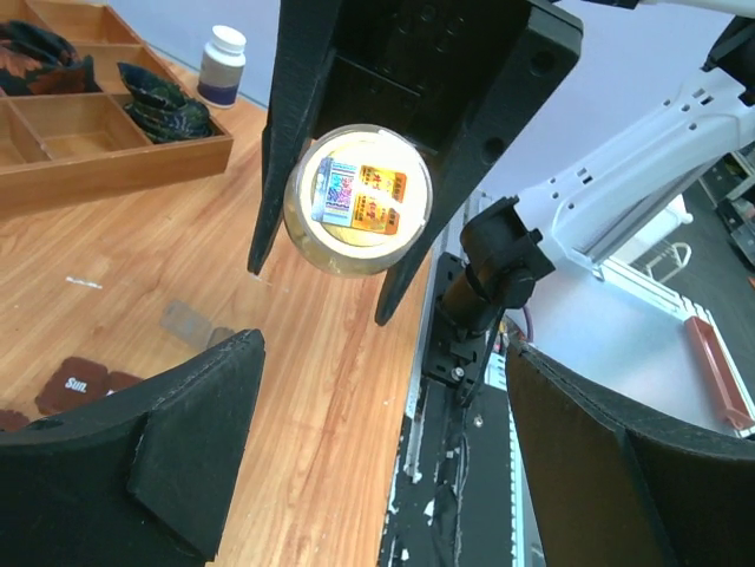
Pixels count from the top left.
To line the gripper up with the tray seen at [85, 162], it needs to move 10 inches left.
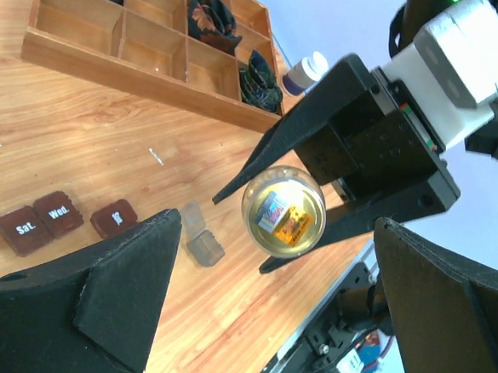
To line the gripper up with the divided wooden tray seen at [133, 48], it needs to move 8 inches left.
